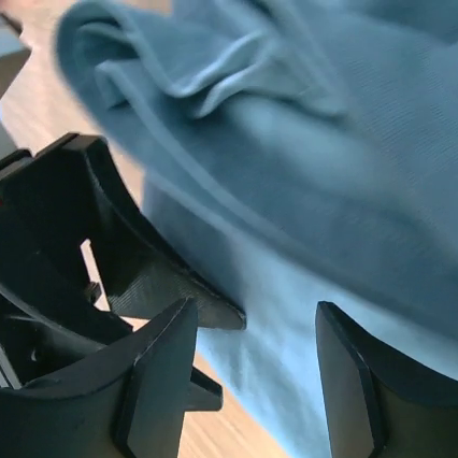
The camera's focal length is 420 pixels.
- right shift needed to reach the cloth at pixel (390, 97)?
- yes
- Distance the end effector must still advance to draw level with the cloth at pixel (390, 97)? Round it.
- 0.03 m
